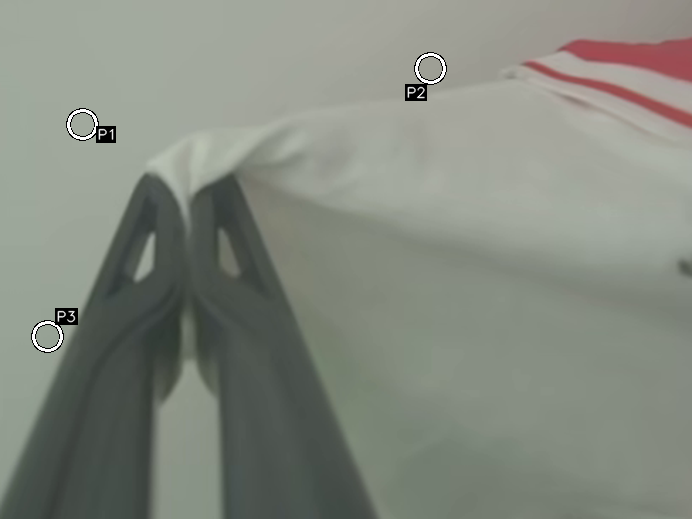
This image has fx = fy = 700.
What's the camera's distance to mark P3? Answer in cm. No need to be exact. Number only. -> 29
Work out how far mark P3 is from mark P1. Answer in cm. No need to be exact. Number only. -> 10
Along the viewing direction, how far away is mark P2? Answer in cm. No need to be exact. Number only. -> 27
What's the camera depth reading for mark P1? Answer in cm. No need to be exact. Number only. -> 26
